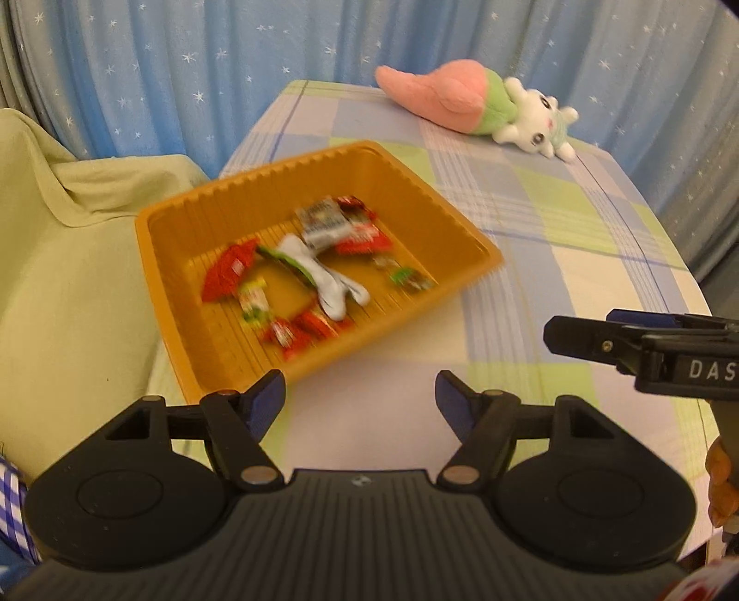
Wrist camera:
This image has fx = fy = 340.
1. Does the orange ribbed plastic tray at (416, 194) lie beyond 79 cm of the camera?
nope
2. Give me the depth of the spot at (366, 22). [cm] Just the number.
56.8
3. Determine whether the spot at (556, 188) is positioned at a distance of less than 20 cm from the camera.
nope
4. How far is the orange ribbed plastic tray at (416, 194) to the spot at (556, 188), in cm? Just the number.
32.2
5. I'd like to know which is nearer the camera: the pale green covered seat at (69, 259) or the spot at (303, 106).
spot at (303, 106)
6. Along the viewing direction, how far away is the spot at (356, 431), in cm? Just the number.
24.9
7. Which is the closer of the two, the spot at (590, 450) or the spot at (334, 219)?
spot at (590, 450)
